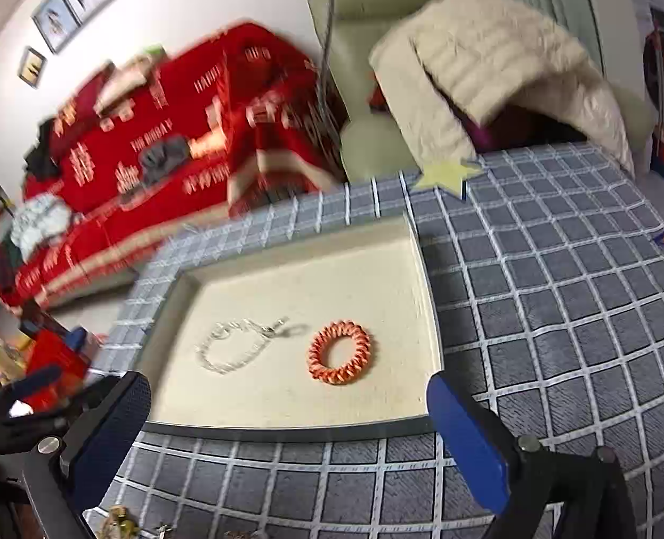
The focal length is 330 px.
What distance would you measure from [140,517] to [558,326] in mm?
382

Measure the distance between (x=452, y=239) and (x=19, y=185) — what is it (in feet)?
11.67

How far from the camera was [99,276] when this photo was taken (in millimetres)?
1326

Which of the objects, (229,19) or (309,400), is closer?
(309,400)

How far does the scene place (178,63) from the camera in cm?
127.6

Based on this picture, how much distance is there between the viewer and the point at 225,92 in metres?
0.98

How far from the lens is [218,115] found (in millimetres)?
1378

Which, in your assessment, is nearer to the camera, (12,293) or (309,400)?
(309,400)

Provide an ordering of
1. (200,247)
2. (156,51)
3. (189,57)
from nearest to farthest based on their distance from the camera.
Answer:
(200,247)
(189,57)
(156,51)

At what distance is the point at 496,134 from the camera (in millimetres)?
542

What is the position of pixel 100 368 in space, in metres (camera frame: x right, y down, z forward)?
(-0.306, 0.133, 0.345)

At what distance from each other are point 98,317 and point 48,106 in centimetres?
172.2

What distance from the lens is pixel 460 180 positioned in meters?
0.39

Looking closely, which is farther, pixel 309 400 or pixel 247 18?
pixel 247 18

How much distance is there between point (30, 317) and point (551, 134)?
4.013 feet

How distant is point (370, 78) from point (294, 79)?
1.101 ft

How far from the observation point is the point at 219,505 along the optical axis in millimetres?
189

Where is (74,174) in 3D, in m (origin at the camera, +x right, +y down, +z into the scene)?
(-1.678, -0.664, 1.615)

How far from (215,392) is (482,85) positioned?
622 millimetres

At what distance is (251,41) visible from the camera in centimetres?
123.0

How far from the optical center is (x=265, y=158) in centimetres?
89.6

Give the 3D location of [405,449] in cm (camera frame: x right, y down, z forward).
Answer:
(5.2, 11.8, 19.2)

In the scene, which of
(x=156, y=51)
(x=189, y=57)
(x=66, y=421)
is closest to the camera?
(x=66, y=421)
